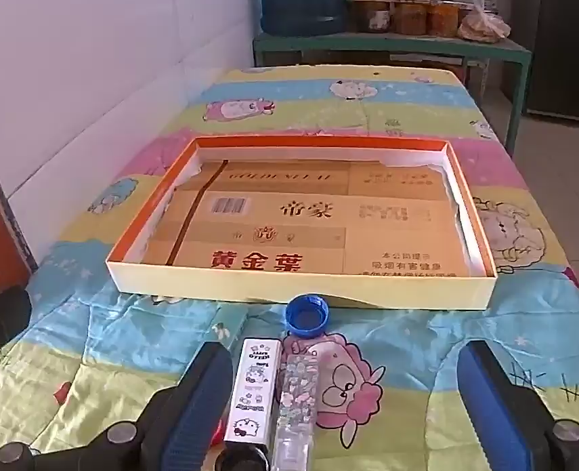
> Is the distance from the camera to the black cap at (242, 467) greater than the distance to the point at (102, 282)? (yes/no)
No.
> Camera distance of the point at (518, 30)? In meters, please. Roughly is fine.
It's 1.77 meters away.
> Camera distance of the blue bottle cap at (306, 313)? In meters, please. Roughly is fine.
It's 0.29 meters away.
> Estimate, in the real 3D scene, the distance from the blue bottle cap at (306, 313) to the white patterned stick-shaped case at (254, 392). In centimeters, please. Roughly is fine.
approx 8 centimeters
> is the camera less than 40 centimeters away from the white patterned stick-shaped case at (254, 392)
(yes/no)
Yes.
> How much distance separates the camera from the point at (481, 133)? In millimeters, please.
Roughly 537 millimeters from the viewpoint.
